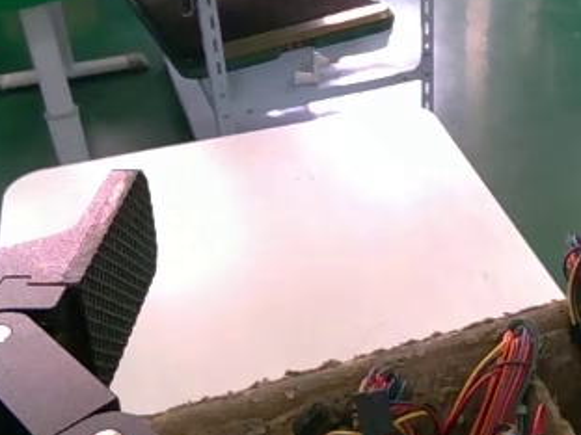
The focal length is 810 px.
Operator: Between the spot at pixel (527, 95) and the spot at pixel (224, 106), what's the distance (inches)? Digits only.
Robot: 42.0
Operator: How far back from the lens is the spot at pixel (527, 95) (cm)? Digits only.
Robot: 231.5
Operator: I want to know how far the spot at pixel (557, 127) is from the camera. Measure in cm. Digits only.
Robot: 217.1
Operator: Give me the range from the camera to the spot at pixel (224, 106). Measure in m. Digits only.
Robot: 1.656
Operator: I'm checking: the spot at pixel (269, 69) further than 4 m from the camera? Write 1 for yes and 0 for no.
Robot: 0
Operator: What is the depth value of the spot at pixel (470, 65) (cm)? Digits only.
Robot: 247.8
